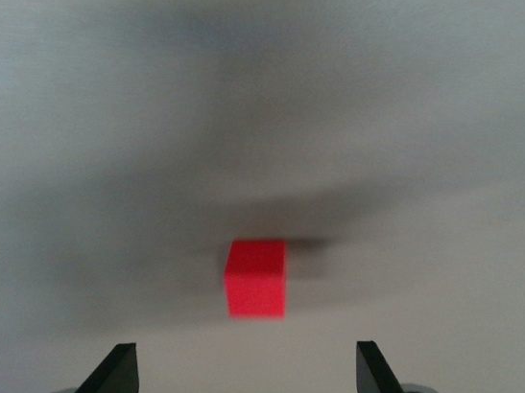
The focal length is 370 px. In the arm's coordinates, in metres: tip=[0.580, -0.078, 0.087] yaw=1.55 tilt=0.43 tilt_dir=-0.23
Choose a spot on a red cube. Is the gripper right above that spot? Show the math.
Red cube: at (255, 277)
Going straight down, the gripper lands at: (267, 228)
Offset right in the image ≈ -0.004 m
Offset up in the image ≈ -0.012 m
Image right, in the arm's axes = (cos(yaw), sin(yaw)) = (cos(1.55), sin(1.55)) = (0.021, 1.000)
Image up, in the arm's axes = (-sin(yaw), cos(yaw)) = (-1.000, 0.021)
Move = offset right × image right + offset up × image up = -0.004 × (0.021, 1.000) + (-0.012) × (-1.000, 0.021) = (0.012, -0.004) m
New position = tip + move = (0.580, -0.078) + (0.012, -0.004) = (0.592, -0.082) m
Distance to move = √(0.012² + (-0.004)²) = 0.013 m
Lined up (within 0.02 m)? 0.013 < 0.02, so yes
